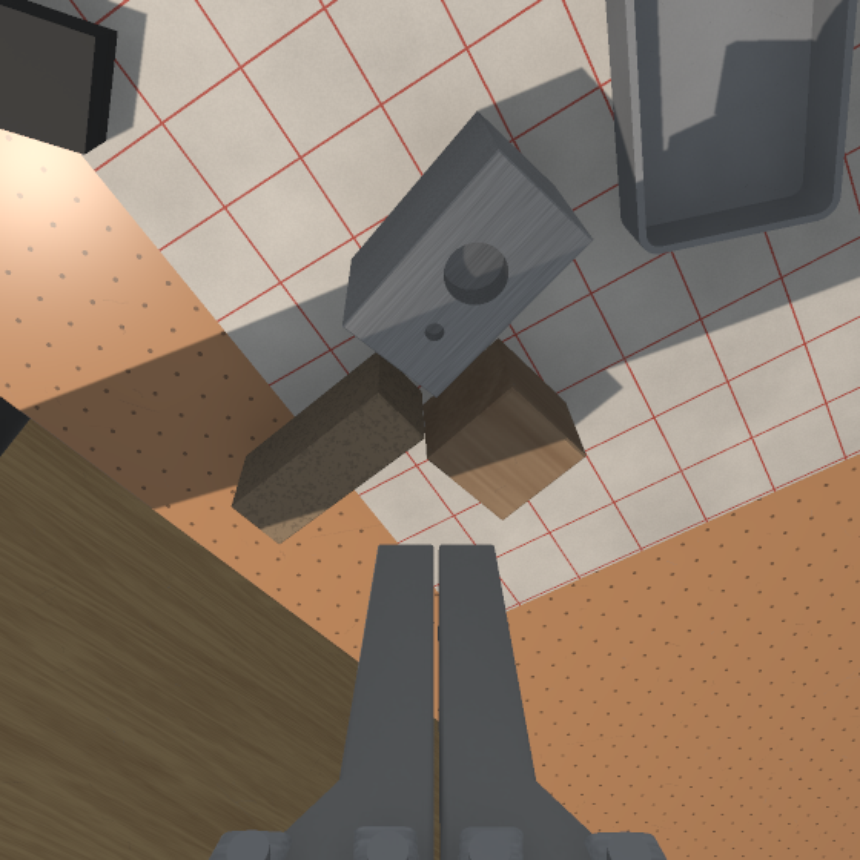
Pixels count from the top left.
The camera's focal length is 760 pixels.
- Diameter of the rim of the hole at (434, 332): 6 millimeters
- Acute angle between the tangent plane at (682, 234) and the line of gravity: 1°
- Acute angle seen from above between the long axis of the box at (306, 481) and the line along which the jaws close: 40°
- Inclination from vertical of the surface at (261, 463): 0°
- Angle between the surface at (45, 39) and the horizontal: 0°
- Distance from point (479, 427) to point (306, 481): 70 millimeters
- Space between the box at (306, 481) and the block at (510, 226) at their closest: 21 millimeters
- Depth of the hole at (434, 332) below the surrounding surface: 5 millimeters
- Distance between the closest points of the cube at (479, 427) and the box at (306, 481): 5 millimeters
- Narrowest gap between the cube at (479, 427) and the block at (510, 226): 25 millimeters
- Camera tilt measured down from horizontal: 58°
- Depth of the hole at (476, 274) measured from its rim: 12 millimeters
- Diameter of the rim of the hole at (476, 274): 19 millimeters
